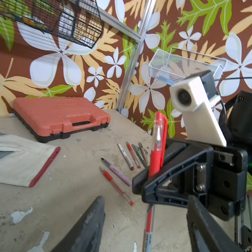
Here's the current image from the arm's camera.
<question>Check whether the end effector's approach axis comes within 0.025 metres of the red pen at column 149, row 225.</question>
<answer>no</answer>
